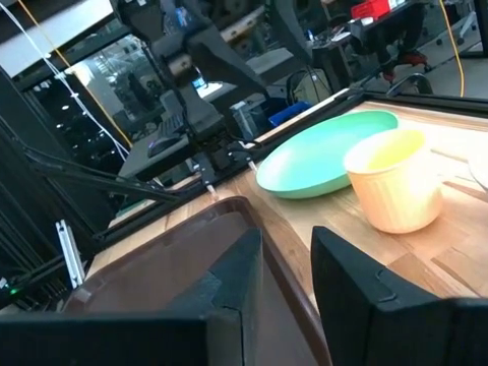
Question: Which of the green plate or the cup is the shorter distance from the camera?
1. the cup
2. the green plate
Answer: 1

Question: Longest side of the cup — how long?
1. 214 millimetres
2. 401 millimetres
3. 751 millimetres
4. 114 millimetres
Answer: 4

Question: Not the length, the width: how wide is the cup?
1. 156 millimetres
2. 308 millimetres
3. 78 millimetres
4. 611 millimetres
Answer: 3

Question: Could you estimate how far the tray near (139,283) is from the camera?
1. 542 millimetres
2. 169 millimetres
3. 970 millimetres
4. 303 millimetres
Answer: 1

